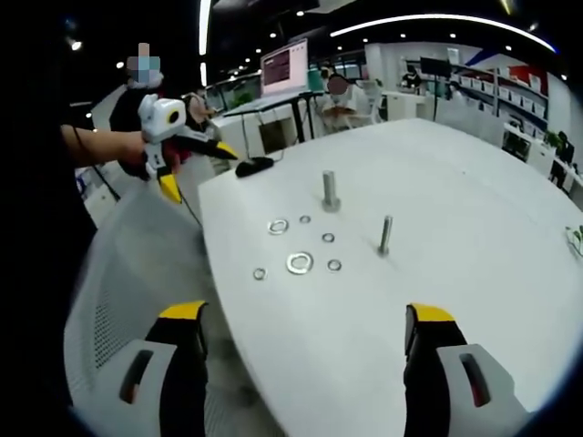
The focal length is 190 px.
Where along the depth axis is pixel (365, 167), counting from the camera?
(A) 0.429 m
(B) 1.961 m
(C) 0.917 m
A
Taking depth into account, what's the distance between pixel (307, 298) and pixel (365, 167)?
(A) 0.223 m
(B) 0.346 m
B
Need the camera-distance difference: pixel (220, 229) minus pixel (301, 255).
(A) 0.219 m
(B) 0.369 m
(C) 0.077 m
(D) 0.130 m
C
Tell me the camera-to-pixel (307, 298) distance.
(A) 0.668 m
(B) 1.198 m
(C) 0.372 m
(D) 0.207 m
D
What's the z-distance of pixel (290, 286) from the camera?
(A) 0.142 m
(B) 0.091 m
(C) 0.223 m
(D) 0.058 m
C
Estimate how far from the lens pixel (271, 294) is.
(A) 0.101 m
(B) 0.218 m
B
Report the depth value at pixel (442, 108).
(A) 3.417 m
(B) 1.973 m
B
